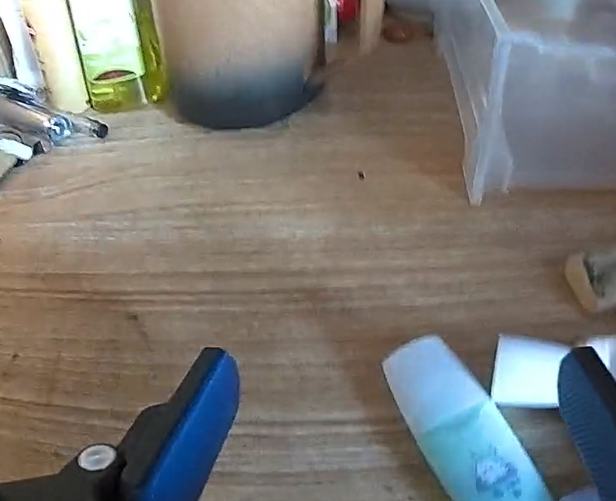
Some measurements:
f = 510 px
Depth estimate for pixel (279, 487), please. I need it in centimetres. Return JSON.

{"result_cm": 13.6}

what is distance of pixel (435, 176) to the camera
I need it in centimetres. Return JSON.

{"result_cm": 21.8}

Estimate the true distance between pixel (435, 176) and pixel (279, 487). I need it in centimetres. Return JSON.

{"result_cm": 14.6}

